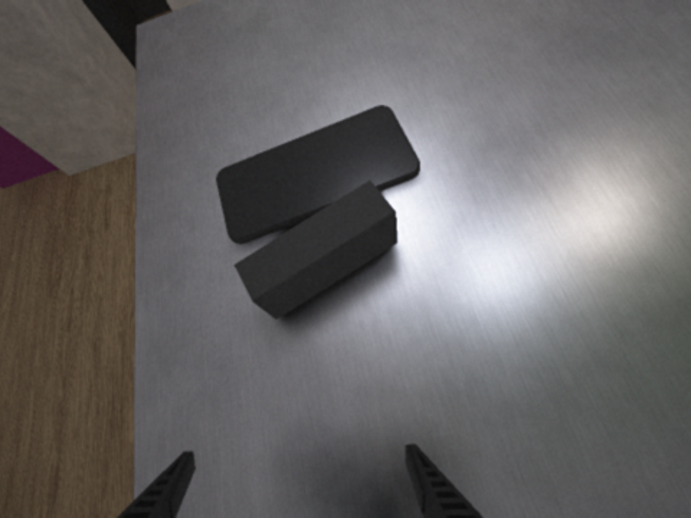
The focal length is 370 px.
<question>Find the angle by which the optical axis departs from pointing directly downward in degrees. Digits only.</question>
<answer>24</answer>
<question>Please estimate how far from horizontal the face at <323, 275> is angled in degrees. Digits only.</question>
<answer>90</answer>
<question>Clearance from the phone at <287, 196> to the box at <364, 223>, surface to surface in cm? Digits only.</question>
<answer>1.6</answer>
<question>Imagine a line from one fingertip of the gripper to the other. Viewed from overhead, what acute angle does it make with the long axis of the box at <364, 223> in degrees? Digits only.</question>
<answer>28</answer>
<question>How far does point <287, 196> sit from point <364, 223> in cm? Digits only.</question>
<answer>8.9</answer>
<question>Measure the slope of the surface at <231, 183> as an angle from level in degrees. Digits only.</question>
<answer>0</answer>
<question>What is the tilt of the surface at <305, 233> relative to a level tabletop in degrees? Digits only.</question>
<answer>0</answer>
